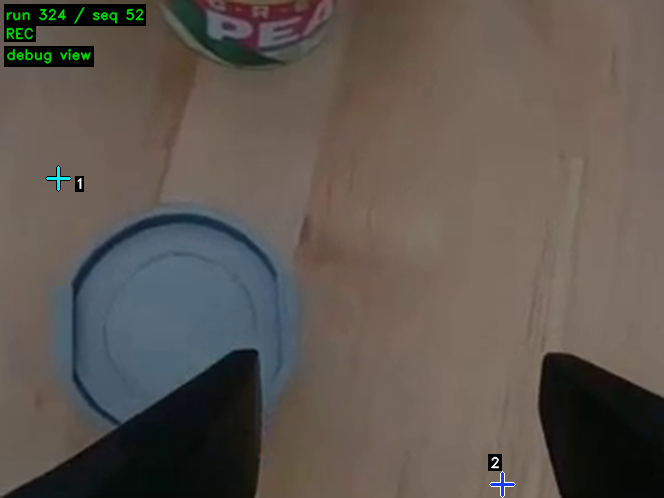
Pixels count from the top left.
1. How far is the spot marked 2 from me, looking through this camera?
21.8 cm.
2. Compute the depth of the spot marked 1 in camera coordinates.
21.9 cm.
